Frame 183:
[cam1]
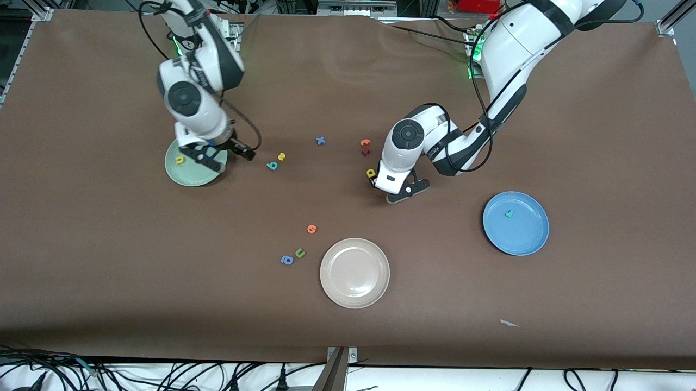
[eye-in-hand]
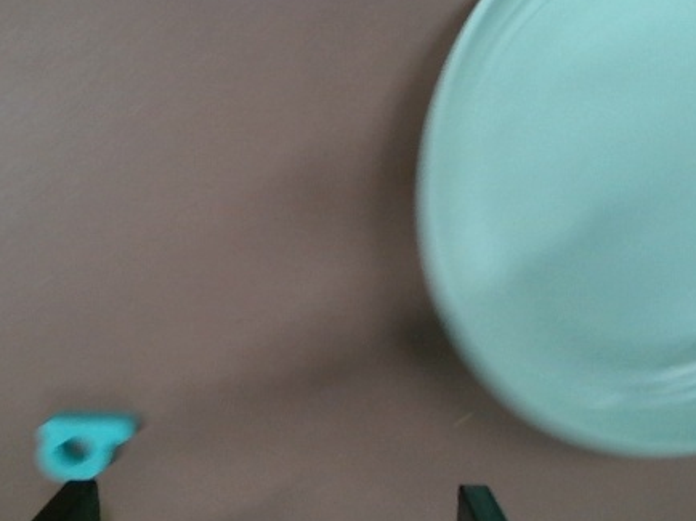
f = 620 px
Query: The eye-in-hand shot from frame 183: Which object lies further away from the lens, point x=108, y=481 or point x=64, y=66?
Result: Point x=108, y=481.
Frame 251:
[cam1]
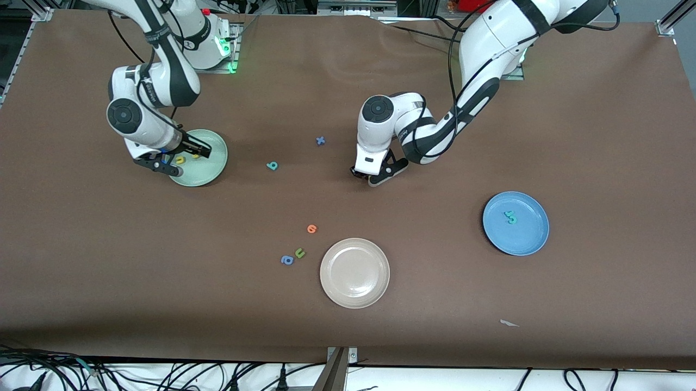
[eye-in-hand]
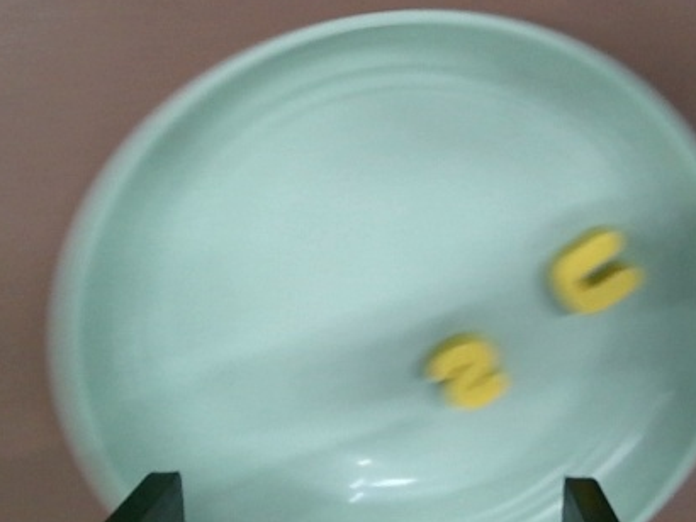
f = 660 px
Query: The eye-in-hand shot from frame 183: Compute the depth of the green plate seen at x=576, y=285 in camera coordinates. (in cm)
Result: 23.4 centimeters.
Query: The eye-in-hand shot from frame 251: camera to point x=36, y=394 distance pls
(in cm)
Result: 22.1 centimeters.
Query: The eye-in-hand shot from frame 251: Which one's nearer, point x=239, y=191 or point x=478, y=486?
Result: Point x=239, y=191.
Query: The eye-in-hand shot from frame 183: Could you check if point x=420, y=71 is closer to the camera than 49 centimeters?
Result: Yep.
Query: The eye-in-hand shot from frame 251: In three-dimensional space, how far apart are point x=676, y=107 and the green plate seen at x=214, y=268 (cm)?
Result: 14.8 centimeters.
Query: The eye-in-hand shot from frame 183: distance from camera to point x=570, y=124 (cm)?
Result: 22.2 centimeters.
